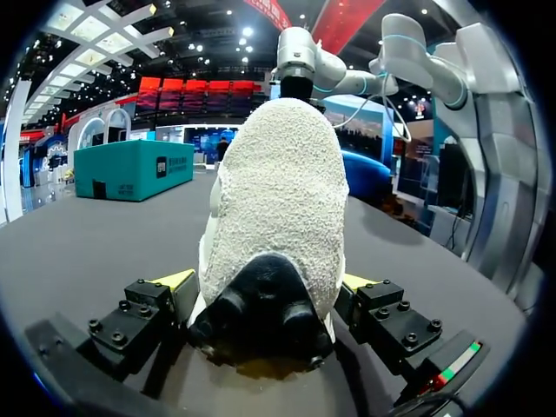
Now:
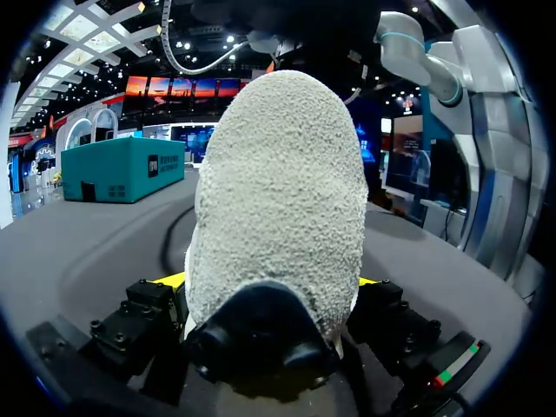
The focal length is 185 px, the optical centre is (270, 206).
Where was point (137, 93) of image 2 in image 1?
[150, 94]
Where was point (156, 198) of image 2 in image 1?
[164, 198]
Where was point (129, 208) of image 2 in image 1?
[136, 207]
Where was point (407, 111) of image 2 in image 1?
[419, 115]
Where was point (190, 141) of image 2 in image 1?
[203, 142]
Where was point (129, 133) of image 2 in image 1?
[142, 133]
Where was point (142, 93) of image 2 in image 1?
[155, 94]
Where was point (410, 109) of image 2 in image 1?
[422, 114]
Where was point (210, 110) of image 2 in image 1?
[223, 112]
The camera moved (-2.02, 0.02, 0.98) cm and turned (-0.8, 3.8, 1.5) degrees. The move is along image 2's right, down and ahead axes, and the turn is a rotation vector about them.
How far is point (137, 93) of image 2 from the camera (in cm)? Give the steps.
In image 1: (150, 94)
Lens distortion: too large to triangulate
Estimated depth ≈ 410.0 cm
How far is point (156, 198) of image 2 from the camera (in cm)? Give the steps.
In image 1: (164, 198)
Lens distortion: too large to triangulate
Estimated depth ≈ 36.5 cm
